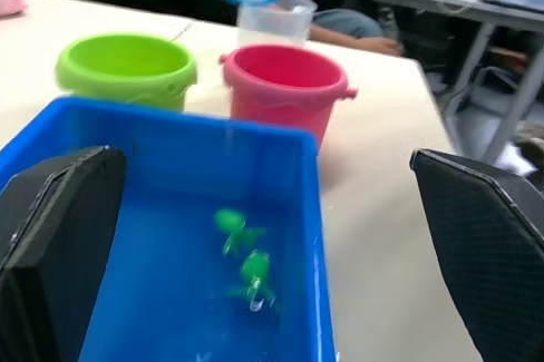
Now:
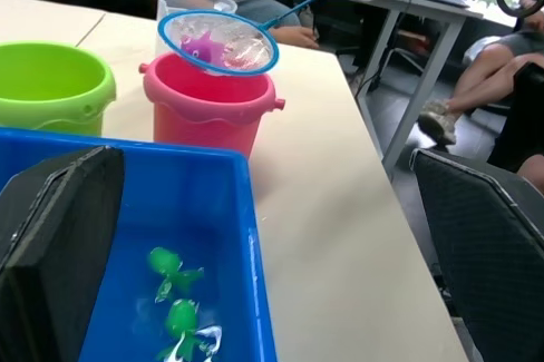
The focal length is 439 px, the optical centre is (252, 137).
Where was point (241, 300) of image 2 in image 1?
[300, 256]
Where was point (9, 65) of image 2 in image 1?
[107, 52]
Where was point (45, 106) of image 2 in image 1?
[135, 83]
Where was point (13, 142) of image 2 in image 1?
[107, 112]
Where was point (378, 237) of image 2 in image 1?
hidden
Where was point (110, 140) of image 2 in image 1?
[190, 115]
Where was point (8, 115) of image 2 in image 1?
[104, 89]
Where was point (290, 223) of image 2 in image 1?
[358, 211]
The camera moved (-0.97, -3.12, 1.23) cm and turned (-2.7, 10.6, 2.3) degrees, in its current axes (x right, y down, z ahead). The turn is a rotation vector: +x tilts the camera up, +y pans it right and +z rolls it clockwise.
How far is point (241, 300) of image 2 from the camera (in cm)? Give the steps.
Same point in image 1: (300, 256)
Lens distortion: small
Corrected for the turn = (300, 256) rotated by (2.7, -10.6, -2.3) degrees = (223, 233)
Disparity in y = 233 − 300 = -67 px
Pixels from centre = 233 − 137 = 96 px
Depth = (focal length × move down − pixels from centre × move ahead) ÷ disparity = (439 × (-3.12) − 96 × 1.23) ÷ (-67) = (-1369.68 − 118.08) ÷ (-67) = -1487.76 ÷ (-67) = 22.2 cm
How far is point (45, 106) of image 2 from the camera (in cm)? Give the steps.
Same point in image 1: (135, 83)
Lens distortion: small
Corrected for the turn = (135, 83) rotated by (2.7, -10.6, -2.3) degrees = (38, 64)
Disparity in y = 64 − 106 = -42 px
Pixels from centre = 64 − 137 = -73 px
Depth = (focal length × move down − pixels from centre × move ahead) ÷ disparity = (439 × (-3.12) − (-73) × 1.23) ÷ (-42) = (-1369.68 − (-89.79)) ÷ (-42) = -1279.89 ÷ (-42) = 30.5 cm
